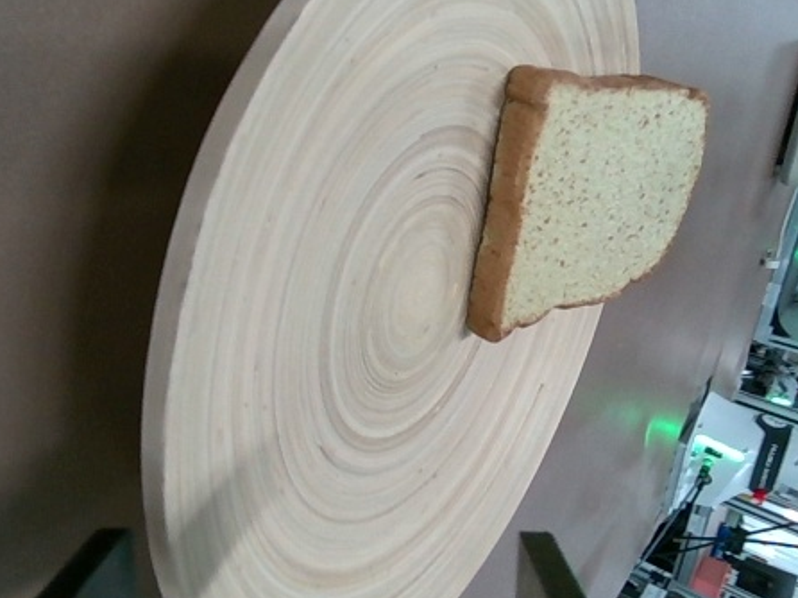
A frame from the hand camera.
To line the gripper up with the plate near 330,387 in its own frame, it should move 0.3 cm to the left and 2.2 cm up.
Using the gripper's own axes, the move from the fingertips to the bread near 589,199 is 10.6 cm to the right, 8.8 cm up and 14.8 cm forward.
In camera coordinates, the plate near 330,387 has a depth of 23.5 cm.
